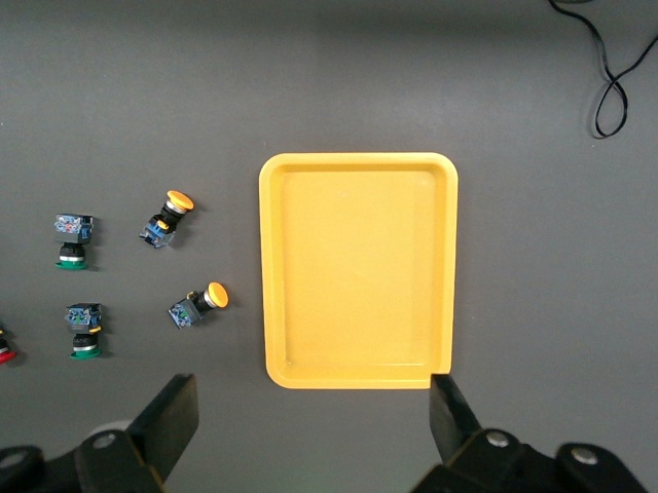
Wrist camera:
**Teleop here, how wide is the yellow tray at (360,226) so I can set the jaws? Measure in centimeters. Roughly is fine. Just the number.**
26

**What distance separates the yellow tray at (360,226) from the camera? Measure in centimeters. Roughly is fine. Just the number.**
57

